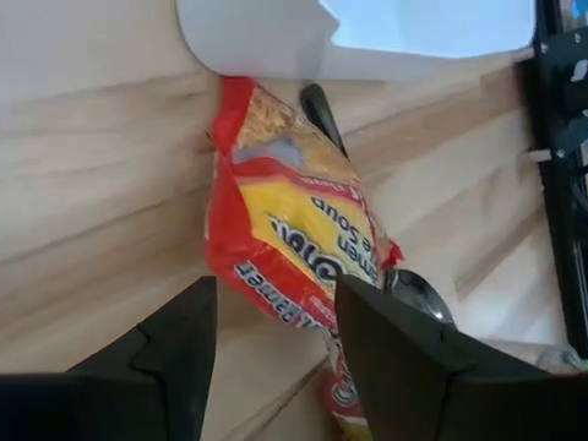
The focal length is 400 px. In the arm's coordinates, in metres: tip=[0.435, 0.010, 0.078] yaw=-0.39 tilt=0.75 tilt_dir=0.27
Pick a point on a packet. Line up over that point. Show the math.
Packet: pixel (287, 246)
Where the gripper would land: (154, 280)
Offset right in the image ≈ 0.023 m
Offset up in the image ≈ 0.014 m
Image right, in the arm's axes = (cos(yaw), sin(yaw)) = (cos(-0.39), sin(-0.39)) = (0.925, -0.380)
Image up, in the arm's axes = (-sin(yaw), cos(yaw)) = (0.380, 0.925)
Move = offset right × image right + offset up × image up = 0.023 × (0.925, -0.380) + 0.014 × (0.380, 0.925) = (0.027, 0.004) m
New position = tip + move = (0.435, 0.010) + (0.027, 0.004) = (0.462, 0.014) m
Length of the move = √(0.027² + 0.004²) = 0.027 m
Lined up before the move (within 0.02 m)? 0.027 ≥ 0.02, so no
